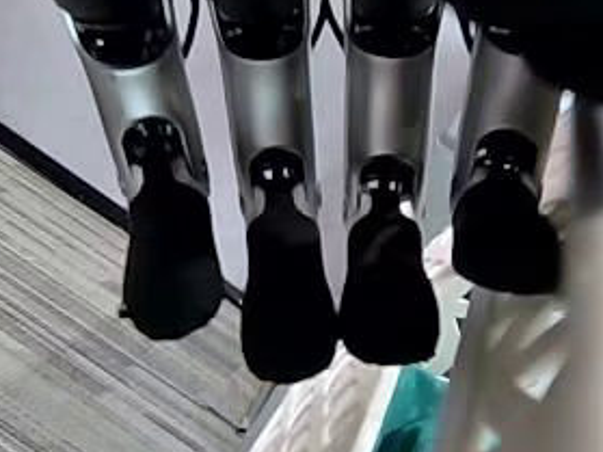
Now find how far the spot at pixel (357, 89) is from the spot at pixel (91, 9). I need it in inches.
Around 1.6 in.
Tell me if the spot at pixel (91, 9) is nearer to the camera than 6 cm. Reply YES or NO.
NO.
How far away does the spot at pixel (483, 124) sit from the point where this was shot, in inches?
Around 3.7 in.
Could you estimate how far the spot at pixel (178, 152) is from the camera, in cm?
Around 12.2 cm.
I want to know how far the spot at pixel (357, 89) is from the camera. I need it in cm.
Around 10.0 cm.
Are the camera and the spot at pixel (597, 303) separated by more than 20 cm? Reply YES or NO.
NO.
